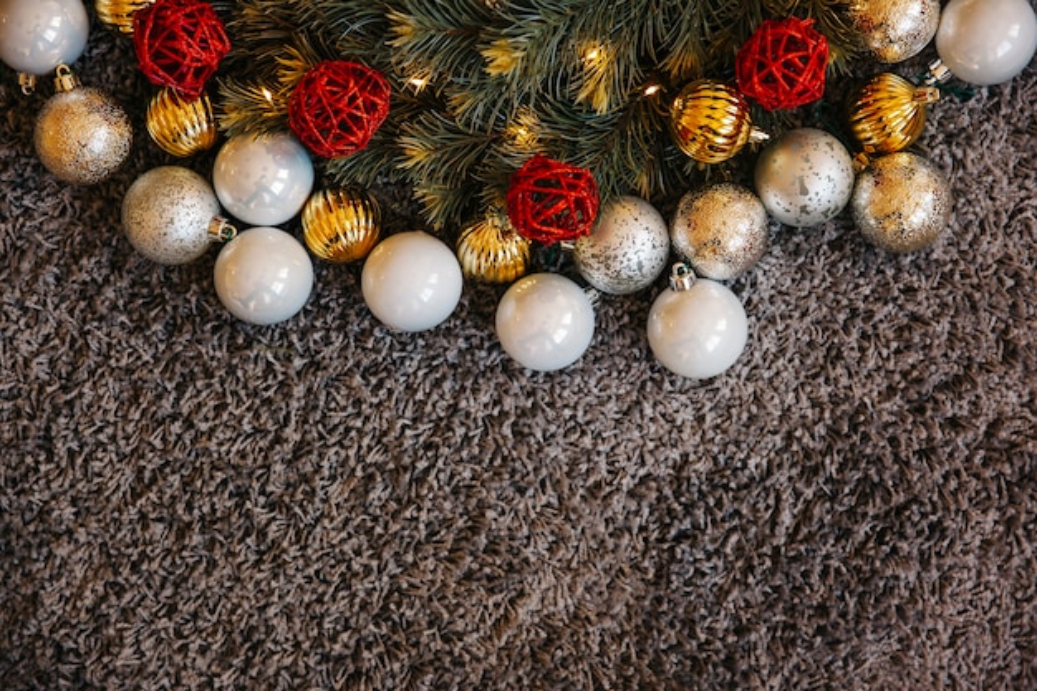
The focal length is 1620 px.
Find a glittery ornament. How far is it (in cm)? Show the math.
Position in the image: (81, 133)
Edge pixels: (58, 68), (98, 181)
Size in pixels = √((98 - 58)² + (181 - 68)²) = 120 px
True size ≈ 7.4 cm
Depth = focal length · true size / size in pixels = 1620 · 7.4 / 120 = 99.9 cm
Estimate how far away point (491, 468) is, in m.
1.015
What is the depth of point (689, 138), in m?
0.953
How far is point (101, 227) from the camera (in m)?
1.028
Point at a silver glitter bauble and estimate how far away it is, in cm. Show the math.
Position in the image: (804, 178)
Edge pixels: (769, 212), (839, 141)
Size in pixels = √((839 - 769)² + (212 - 141)²) = 100 px
True size ≈ 6.1 cm
Depth = focal length · true size / size in pixels = 1620 · 6.1 / 100 = 98.8 cm
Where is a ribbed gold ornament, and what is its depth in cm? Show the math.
Position in the image: (713, 121)
Edge pixels: (673, 101), (764, 140)
Size in pixels = √((764 - 673)² + (140 - 101)²) = 99 px
True size ≈ 5.8 cm
Depth = focal length · true size / size in pixels = 1620 · 5.8 / 99 = 94.9 cm
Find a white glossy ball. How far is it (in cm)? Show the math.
Position in the image: (411, 282)
Edge pixels: (361, 274), (461, 289)
Size in pixels = √((461 - 361)² + (289 - 274)²) = 101 px
True size ≈ 6.1 cm
Depth = focal length · true size / size in pixels = 1620 · 6.1 / 101 = 97.8 cm
